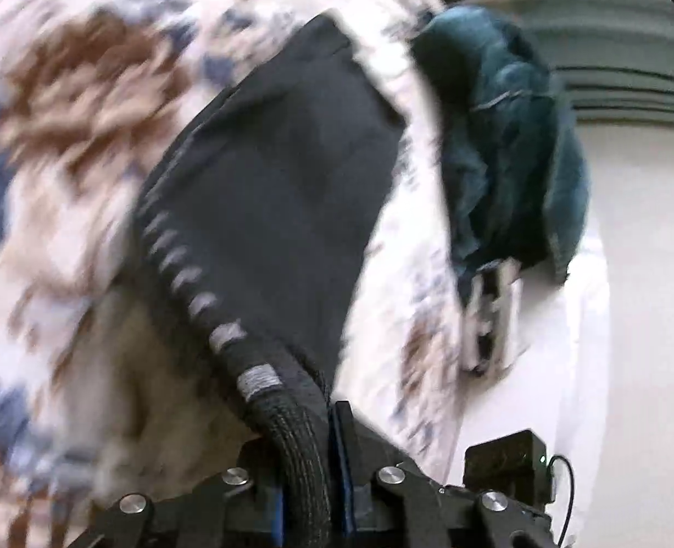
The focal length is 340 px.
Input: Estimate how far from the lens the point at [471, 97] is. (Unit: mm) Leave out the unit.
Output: 647
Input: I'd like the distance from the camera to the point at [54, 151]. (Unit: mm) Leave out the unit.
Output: 140
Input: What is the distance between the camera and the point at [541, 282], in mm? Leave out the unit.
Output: 959
